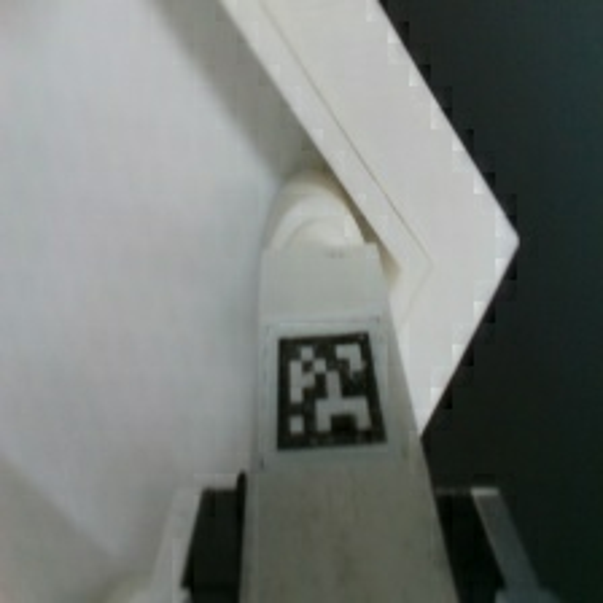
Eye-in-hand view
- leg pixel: <316, 211>
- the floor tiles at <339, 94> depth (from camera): Not in frame.
